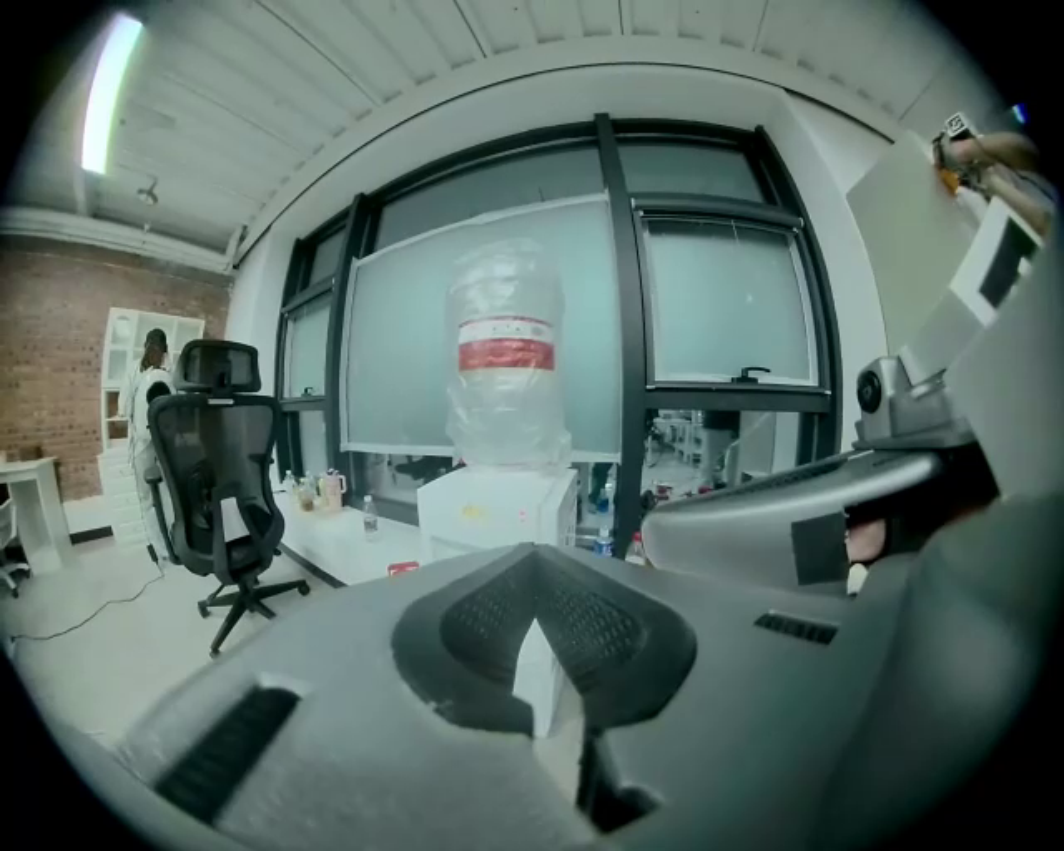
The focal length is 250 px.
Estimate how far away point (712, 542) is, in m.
0.066
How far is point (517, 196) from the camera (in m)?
1.058
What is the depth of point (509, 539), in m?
0.423
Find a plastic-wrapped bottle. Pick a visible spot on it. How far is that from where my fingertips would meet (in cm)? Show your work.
Where the fingertips would meet: at (550, 537), depth ≈ 11.0 cm
Plastic-wrapped bottle: at (504, 296), depth ≈ 45.0 cm
Ahead = object depth - fingertip depth = 45.0 - 11.0 = 34.0 cm
Right of the fingertips ≈ -6.3 cm
Down from the fingertips ≈ -29.5 cm
Straight-line distance = √(ahead² + right² + down²) = √(34.0² + (-6.3)² + (-29.5)²) = 45.5 cm
